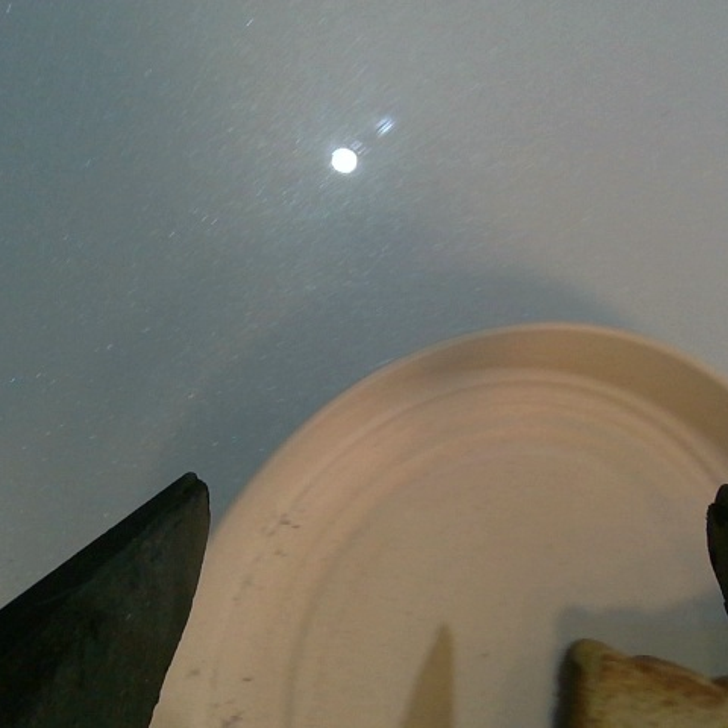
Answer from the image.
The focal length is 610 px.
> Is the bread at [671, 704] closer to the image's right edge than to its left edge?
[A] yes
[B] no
[A] yes
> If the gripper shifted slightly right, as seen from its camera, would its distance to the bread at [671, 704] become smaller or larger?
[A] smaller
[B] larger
[A] smaller
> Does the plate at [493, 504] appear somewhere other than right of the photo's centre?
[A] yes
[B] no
[B] no
